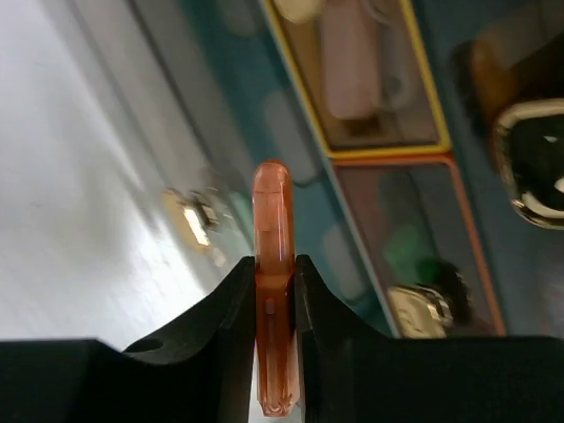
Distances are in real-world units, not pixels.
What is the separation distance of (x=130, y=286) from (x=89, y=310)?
25 millimetres

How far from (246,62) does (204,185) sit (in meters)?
0.09

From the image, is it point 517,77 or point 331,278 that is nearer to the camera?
point 517,77

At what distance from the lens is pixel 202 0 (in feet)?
0.83

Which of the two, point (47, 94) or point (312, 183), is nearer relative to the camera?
point (47, 94)

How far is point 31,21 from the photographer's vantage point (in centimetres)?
20.7

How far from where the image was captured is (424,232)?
0.612ft

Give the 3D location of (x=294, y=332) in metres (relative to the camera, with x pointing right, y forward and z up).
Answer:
(0.004, 0.131, -0.038)

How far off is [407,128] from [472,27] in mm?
46

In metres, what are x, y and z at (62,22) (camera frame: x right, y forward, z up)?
(-0.113, 0.214, 0.097)

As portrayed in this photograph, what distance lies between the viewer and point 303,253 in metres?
0.30

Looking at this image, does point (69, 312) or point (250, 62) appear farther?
point (250, 62)

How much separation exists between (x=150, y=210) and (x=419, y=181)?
0.507 ft

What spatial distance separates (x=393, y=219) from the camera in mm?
198

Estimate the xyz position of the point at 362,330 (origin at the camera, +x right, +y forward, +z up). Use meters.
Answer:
(0.016, 0.082, -0.023)

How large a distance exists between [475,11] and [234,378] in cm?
11.9

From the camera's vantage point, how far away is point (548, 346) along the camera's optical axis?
0.107ft

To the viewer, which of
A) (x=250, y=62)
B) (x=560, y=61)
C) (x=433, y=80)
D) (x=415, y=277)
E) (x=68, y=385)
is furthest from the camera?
(x=250, y=62)

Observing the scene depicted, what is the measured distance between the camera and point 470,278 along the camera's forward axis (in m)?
0.18

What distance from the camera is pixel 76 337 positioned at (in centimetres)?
23.1

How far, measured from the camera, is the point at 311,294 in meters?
0.10

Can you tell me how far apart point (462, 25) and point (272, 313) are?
0.10 metres

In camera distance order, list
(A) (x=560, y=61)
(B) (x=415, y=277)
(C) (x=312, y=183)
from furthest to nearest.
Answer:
(C) (x=312, y=183), (B) (x=415, y=277), (A) (x=560, y=61)
